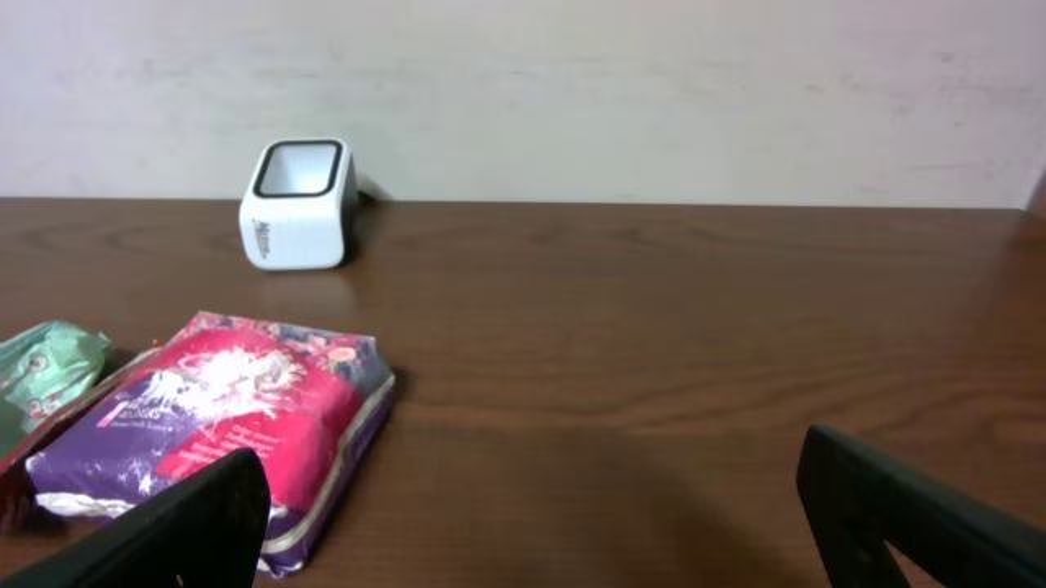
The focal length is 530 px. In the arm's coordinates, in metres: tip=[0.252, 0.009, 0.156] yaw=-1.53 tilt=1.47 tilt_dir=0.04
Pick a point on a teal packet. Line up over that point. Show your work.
Teal packet: at (53, 358)
Where the gripper would land: below the picture
Offset right in the picture ≈ -0.276 m
Offset up in the picture ≈ 0.181 m
Picture right, in the arm's axes = (cos(yaw), sin(yaw)) = (cos(-1.53), sin(-1.53)) = (0.041, -0.999)
Picture up, in the arm's axes = (-sin(yaw), cos(yaw)) = (0.999, 0.041)
Move = offset right × picture right + offset up × picture up = -0.276 × (0.041, -0.999) + 0.181 × (0.999, 0.041) = (0.170, 0.283) m
Goal = tip + move = (0.252, 0.009) + (0.170, 0.283) = (0.422, 0.292) m
Length of the move = √(0.170² + 0.283²) = 0.330 m
Lined up to begin with (within 0.02 m)? 0.330 ≥ 0.02, so no
